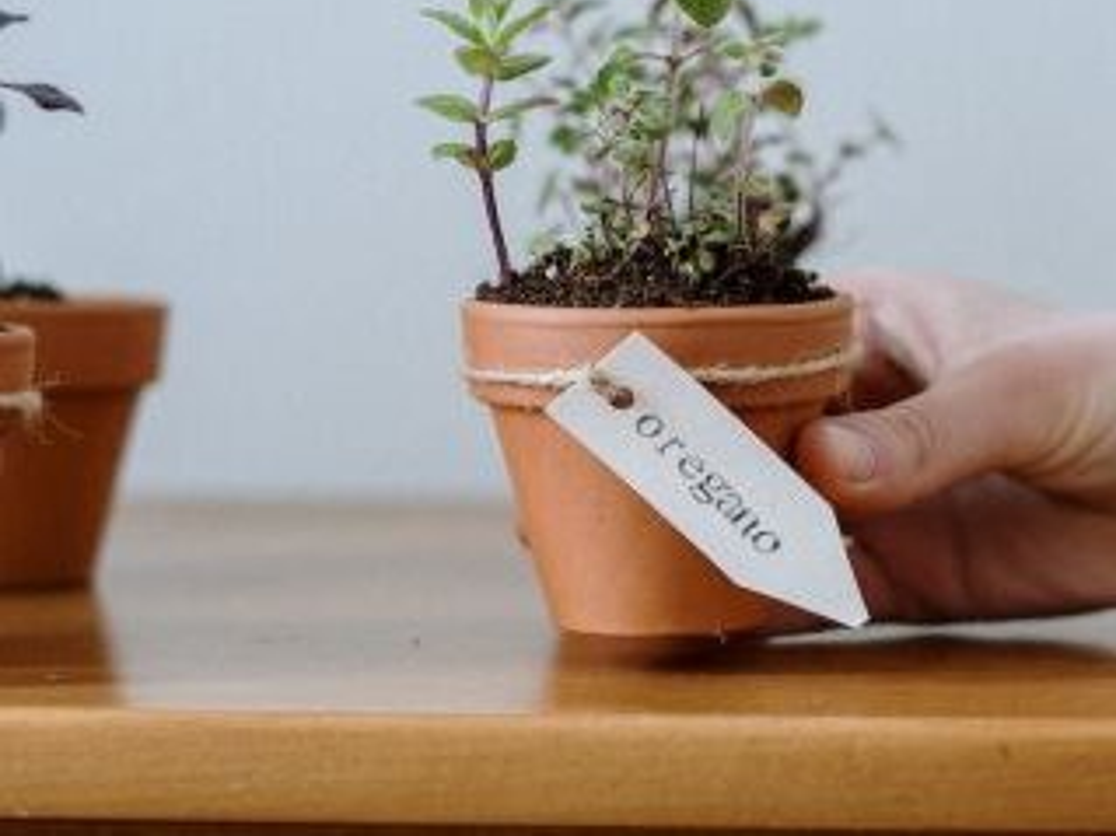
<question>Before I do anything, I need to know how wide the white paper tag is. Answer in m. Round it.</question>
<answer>0.03m.</answer>
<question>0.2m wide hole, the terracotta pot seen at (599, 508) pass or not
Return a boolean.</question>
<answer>True</answer>
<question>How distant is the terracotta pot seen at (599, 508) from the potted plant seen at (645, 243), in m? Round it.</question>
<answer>0.06m.</answer>
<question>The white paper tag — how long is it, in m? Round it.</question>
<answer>0.08m.</answer>
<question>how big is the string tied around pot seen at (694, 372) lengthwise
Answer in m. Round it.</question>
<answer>0.09m.</answer>
